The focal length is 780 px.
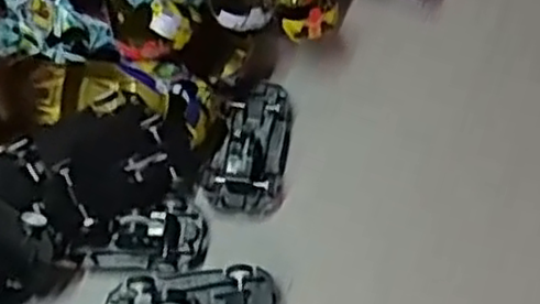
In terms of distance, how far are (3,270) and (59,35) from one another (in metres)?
0.106

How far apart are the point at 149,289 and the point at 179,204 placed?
0.125 feet

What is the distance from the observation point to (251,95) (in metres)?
0.357

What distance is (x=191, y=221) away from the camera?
32.9 cm

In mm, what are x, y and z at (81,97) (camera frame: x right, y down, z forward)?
(-84, -25, 366)

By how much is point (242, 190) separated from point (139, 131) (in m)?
0.049

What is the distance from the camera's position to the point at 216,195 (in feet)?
1.106

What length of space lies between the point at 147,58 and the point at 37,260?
0.305 feet

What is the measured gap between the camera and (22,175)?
32.5 centimetres

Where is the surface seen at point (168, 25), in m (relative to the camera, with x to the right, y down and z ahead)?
(-0.042, -0.054, 0.337)

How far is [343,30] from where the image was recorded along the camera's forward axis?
1.256ft

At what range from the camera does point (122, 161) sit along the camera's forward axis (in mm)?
326

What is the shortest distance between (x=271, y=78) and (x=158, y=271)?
10.3 centimetres

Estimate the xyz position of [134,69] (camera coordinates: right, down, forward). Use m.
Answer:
(-0.057, -0.036, 0.345)

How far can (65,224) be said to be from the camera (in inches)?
12.67

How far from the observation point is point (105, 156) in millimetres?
325

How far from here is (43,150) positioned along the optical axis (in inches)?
12.81
